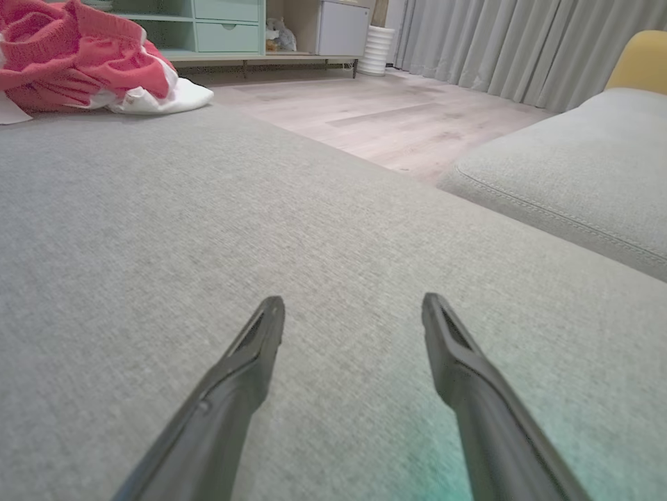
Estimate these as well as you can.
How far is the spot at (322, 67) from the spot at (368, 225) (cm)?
331.7 cm

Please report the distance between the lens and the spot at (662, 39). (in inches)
73.2 in

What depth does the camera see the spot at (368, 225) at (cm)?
19.8 cm

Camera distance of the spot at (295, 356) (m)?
0.115 m

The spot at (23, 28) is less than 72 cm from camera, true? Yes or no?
Yes

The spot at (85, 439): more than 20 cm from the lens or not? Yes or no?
No

